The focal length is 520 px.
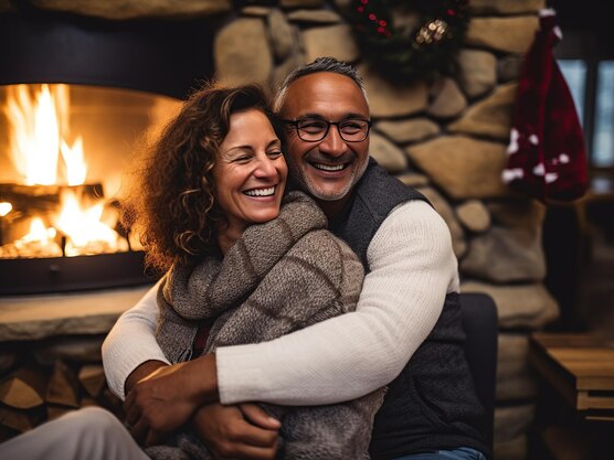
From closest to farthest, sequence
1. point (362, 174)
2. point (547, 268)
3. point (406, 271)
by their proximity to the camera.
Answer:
point (406, 271) → point (362, 174) → point (547, 268)

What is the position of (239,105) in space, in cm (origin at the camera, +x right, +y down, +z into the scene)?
(-16, -30, 125)

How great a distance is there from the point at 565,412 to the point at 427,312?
48.8 inches

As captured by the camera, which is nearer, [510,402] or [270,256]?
[270,256]

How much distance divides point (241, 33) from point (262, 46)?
9 cm

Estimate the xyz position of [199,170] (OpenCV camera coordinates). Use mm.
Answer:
(-254, -141, 1237)

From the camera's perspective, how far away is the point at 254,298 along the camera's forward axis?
3.55ft

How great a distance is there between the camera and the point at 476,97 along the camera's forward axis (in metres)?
1.92

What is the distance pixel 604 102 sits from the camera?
4970mm

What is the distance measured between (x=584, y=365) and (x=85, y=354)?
159 cm

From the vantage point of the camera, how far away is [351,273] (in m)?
1.12

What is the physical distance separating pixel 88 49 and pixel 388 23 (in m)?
1.03

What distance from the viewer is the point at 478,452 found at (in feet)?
3.84

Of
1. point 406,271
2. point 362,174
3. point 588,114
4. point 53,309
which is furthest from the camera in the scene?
point 588,114

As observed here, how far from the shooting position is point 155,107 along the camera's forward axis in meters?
2.10

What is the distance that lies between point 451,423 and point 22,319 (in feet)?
4.37

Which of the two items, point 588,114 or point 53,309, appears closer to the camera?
point 53,309

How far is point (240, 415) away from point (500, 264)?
4.30 ft

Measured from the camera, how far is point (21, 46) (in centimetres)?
174

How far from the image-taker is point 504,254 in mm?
1958

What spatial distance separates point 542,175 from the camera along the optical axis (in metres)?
1.76

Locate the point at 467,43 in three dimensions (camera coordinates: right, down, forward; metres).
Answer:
(0.58, -0.67, 1.89)

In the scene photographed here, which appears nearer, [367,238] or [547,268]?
[367,238]
